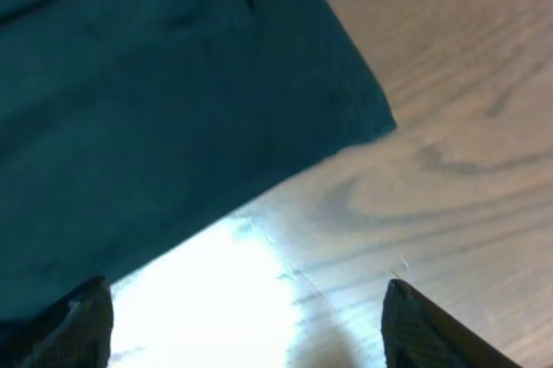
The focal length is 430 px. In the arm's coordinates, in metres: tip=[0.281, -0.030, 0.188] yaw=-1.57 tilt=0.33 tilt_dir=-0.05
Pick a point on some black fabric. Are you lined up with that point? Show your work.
Black fabric: at (100, 73)
Spot straight below the gripper: (245, 178)
Error right in the picture ~ -0.096 m
Error up in the picture ~ 0.071 m
Picture right, in the arm's axes = (cos(yaw), sin(yaw)) = (cos(-1.57), sin(-1.57)) = (0.001, -1.000)
Picture up, in the arm's axes = (-sin(yaw), cos(yaw)) = (1.000, 0.001)
Move = error right * picture right + error up * picture up = -0.096 * (0.001, -1.000) + 0.071 * (1.000, 0.001) = (0.071, 0.096) m
New position = tip + move = (0.281, -0.030) + (0.071, 0.096) = (0.352, 0.066) m
Length of the move = sqrt(0.071**2 + 0.096**2) = 0.119 m
Lined up (within 0.02 m)? 0.119 >= 0.02, so no
